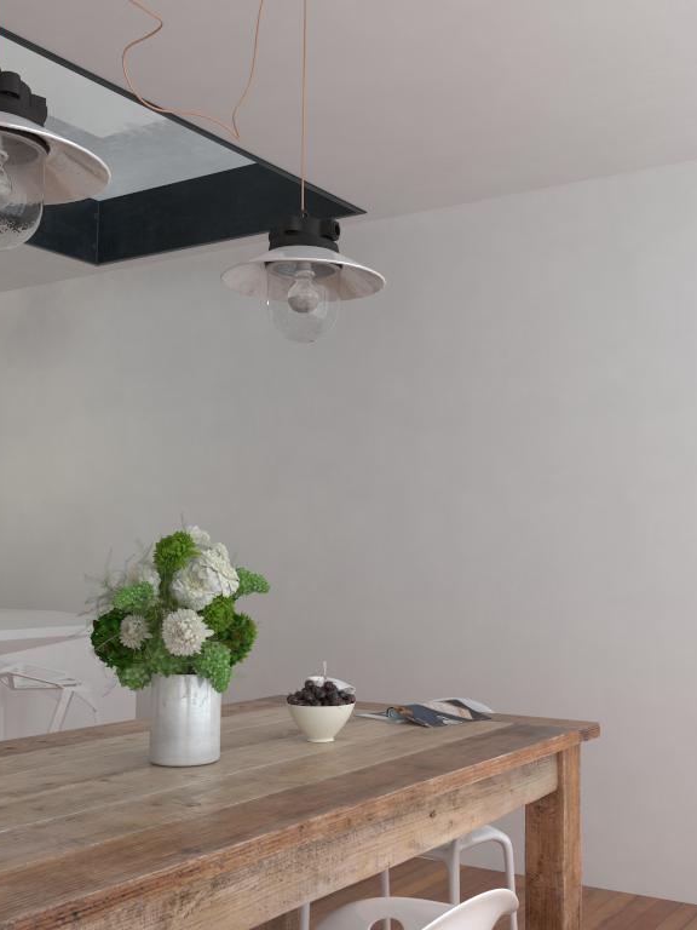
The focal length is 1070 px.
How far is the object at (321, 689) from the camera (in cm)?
228.7
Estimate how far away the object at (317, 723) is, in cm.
228.2
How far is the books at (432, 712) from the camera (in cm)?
262.9
